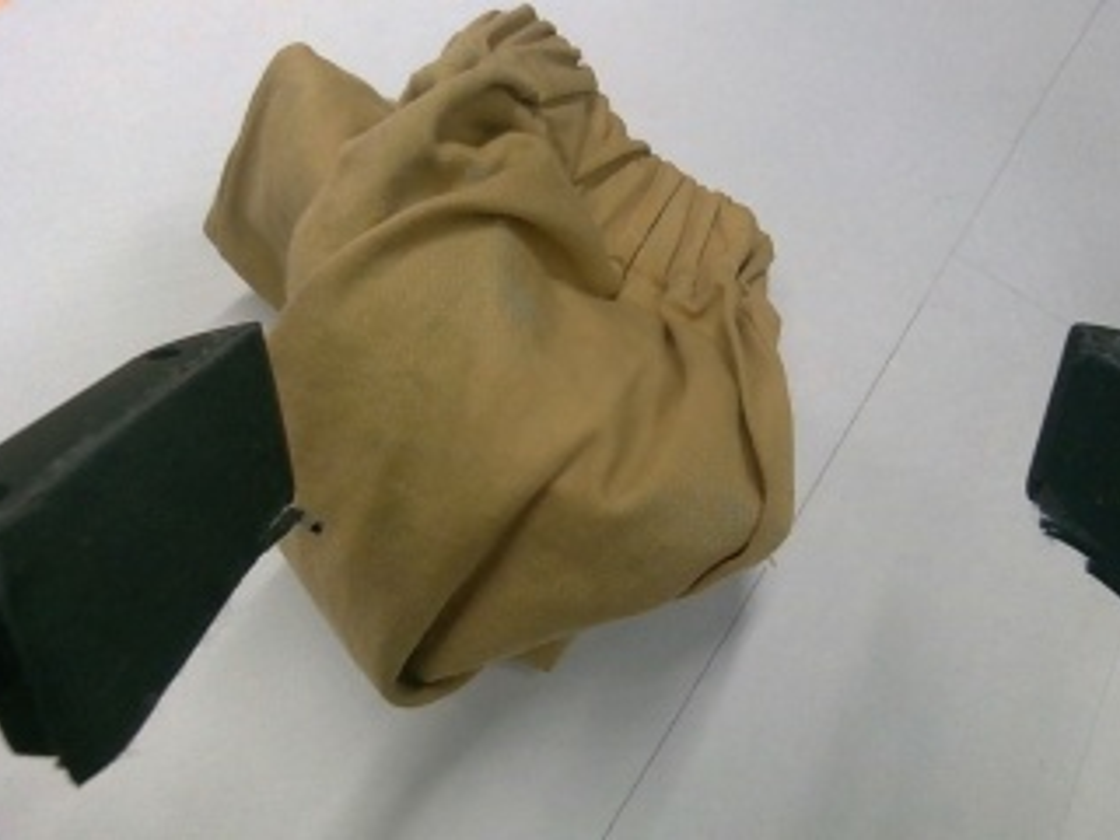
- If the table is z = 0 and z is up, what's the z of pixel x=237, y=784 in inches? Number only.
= 0.0
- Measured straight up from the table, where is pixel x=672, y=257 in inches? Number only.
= 1.9
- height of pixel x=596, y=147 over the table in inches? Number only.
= 2.4
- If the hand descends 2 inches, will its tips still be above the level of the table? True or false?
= True
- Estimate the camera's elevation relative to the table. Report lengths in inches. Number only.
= 7.5
